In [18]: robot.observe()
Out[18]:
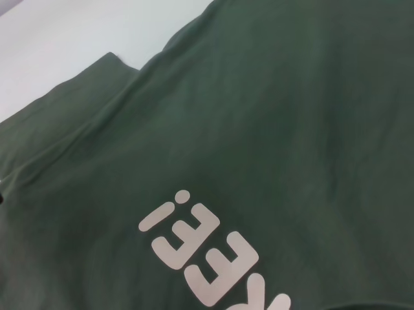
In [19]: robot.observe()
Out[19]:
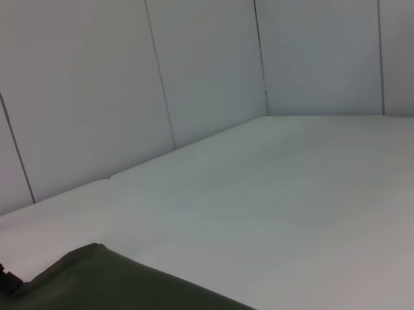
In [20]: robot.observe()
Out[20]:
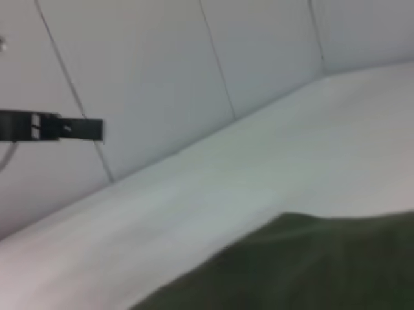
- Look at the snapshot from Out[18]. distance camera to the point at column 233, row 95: 39.1cm
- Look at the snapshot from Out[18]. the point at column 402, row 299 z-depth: 24.2cm
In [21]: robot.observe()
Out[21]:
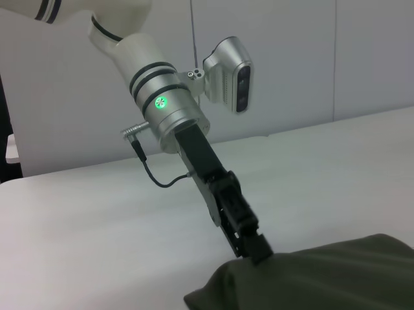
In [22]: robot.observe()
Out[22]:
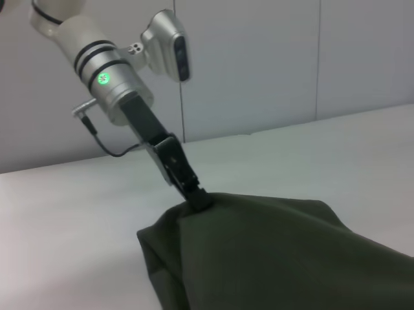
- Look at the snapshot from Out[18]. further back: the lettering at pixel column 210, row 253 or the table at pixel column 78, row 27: the table
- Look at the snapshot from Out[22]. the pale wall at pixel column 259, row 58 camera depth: 95.6cm
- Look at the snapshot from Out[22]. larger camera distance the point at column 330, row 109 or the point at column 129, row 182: the point at column 330, row 109
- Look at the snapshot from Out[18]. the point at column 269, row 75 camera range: 39.2cm
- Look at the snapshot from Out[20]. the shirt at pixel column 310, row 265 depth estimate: 33.8cm
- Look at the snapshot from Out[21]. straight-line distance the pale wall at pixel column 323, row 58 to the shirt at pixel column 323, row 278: 76.3cm
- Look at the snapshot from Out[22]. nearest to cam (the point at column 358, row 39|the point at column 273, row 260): the point at column 273, row 260
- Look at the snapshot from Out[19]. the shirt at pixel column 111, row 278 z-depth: 47.0cm
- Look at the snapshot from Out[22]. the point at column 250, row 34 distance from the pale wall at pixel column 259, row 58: 6.3cm
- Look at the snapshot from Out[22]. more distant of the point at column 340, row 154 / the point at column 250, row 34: the point at column 250, row 34
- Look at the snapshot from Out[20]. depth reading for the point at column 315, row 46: 124.0cm
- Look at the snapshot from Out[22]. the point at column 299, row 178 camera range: 65.2cm
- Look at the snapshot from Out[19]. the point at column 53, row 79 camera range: 83.8cm
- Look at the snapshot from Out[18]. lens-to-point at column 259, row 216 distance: 30.5cm
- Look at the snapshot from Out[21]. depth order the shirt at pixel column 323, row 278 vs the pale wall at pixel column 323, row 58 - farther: the pale wall
